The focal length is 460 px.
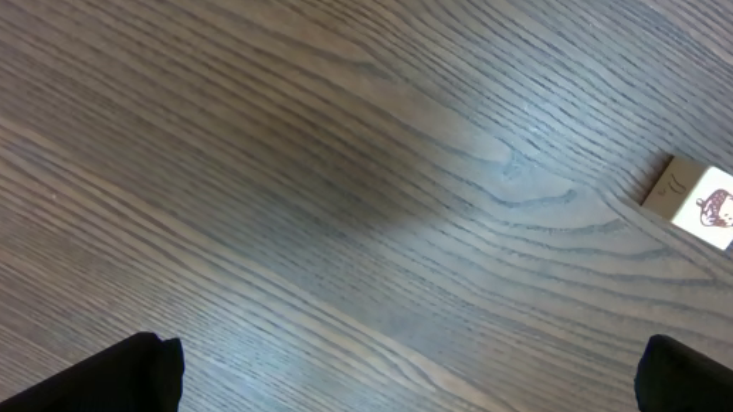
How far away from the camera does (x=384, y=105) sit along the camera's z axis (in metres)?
0.23

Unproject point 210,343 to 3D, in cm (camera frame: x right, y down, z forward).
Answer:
(-8.8, 7.8, 26.6)

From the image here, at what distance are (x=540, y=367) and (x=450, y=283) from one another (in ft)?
0.24

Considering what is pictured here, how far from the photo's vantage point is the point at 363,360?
0.26m

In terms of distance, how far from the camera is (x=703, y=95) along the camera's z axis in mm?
215

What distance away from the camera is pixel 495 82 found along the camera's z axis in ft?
0.72

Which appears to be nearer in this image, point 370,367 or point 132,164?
point 132,164

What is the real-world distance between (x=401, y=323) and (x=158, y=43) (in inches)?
7.49

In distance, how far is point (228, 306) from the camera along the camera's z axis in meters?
0.26

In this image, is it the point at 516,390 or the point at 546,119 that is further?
the point at 516,390

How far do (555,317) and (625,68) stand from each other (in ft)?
0.44

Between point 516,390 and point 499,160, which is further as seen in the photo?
point 516,390

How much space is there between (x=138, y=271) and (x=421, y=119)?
17.4 cm

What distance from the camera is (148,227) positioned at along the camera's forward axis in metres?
0.25

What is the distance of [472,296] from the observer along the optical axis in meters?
0.25

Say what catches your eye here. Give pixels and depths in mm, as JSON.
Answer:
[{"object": "loose cube", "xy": [709, 206], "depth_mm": 198}]

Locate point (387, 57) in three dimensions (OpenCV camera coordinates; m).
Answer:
(0.010, -0.072, 0.221)

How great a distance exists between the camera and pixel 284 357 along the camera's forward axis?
0.871 feet
